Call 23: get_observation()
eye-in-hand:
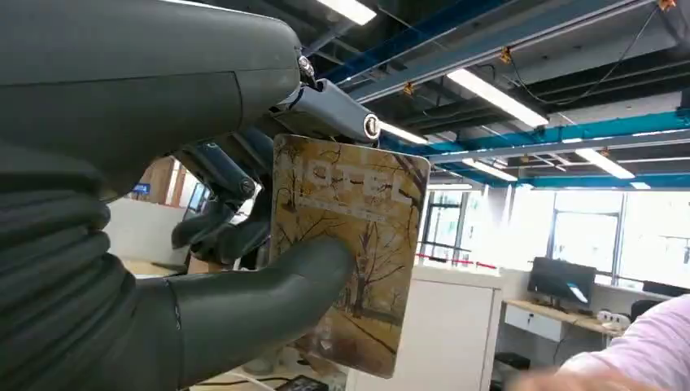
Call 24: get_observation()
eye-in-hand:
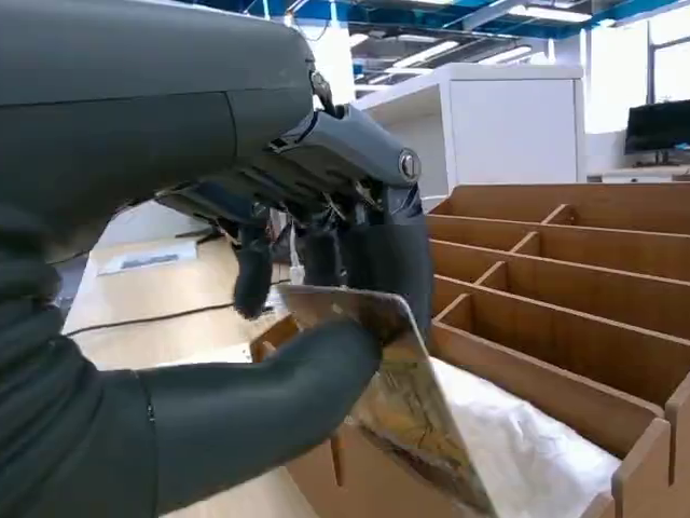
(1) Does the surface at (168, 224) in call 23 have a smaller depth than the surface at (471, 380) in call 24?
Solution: No
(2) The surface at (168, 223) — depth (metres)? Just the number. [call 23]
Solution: 1.43
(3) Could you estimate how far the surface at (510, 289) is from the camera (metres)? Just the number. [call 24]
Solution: 0.21
